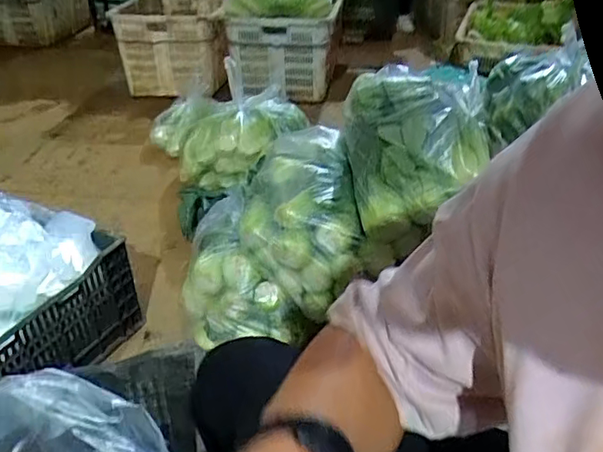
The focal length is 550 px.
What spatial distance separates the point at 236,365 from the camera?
584 mm

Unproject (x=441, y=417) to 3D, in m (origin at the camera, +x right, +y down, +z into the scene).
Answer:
(0.092, 0.127, 0.362)

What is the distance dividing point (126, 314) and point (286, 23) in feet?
4.94

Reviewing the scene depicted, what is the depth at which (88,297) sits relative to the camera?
1046mm

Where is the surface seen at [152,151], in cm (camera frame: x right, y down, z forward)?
(-52.0, -25.9, 191.1)

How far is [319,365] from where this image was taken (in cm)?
36.6

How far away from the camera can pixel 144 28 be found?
2324mm

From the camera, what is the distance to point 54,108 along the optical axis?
86.84 inches

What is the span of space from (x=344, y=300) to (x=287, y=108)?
1.47 meters

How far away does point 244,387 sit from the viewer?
1.937 ft

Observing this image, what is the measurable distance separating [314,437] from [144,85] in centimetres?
235.9

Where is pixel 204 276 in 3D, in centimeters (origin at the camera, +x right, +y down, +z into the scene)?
(-18.3, 9.5, 103.0)

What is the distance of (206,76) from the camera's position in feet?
7.88

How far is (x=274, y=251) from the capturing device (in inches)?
38.03

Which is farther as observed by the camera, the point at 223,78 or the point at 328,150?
the point at 223,78

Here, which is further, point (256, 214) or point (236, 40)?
point (236, 40)

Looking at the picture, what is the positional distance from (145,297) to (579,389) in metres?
1.32

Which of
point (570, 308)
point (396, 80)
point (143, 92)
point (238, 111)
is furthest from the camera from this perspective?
point (143, 92)

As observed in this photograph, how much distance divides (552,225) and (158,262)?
1272 millimetres

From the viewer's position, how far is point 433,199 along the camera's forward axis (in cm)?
86.2

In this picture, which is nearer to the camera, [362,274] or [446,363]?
[446,363]

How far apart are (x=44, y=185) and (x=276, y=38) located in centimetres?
106.0

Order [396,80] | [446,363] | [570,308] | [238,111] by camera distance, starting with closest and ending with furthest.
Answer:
[570,308] → [446,363] → [396,80] → [238,111]
